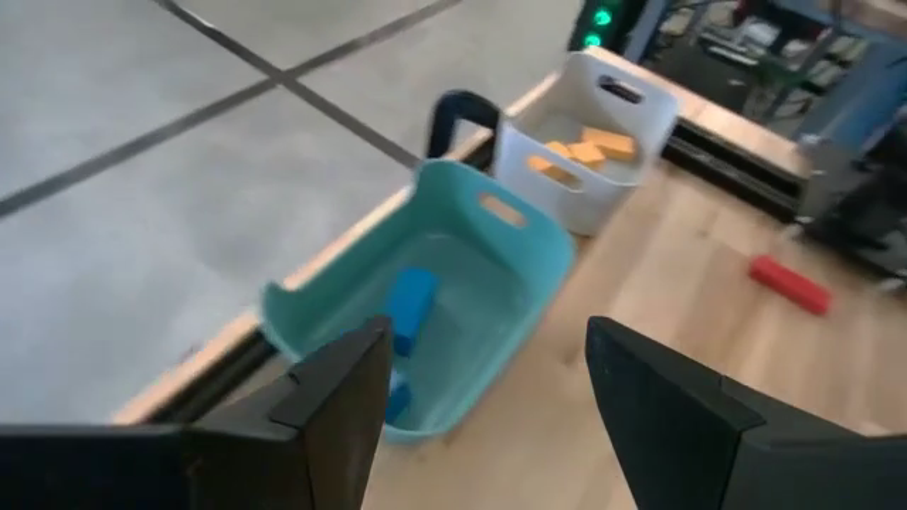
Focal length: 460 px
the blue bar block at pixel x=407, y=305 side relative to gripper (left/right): Left.
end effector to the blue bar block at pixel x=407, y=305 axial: 21.0 cm.
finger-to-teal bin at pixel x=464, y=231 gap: 30.3 cm.
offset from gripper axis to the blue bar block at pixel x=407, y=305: 4.7 cm left and 9.2 cm down.
